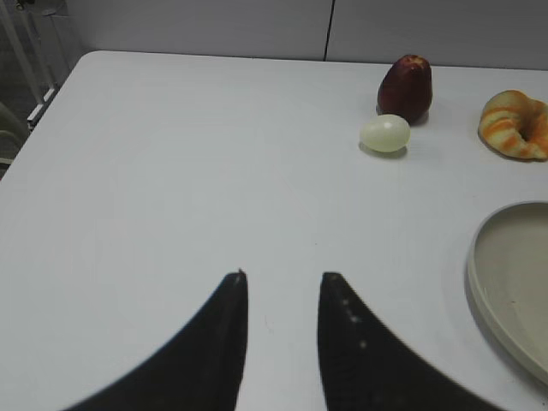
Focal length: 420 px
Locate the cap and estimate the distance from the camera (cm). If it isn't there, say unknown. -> unknown
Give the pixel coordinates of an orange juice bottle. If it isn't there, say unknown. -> unknown
Depth estimate for the spot at (x=175, y=347), please. (in cm) -> approx. 7.8 cm
Give the 3D distance separating the spot at (x=85, y=385) and the spot at (x=164, y=360). (in cm) -> approx. 29.0 cm
Looking at this photo, is the bread farther from the camera than the spot at (x=459, y=20)? Reply YES or NO. If it isn't there, say unknown. -> NO
